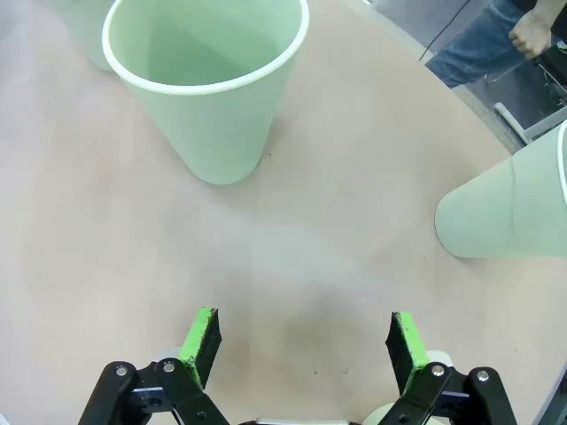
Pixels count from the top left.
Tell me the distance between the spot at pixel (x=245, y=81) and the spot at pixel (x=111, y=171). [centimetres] 20.4 cm.
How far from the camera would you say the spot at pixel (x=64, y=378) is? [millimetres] 220 mm.
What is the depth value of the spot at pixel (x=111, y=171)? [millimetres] 250 mm.
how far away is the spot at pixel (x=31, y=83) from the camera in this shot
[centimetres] 24.8 cm.
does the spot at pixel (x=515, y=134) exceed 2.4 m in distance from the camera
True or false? False.
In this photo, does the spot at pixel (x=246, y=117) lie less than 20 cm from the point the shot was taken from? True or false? True.
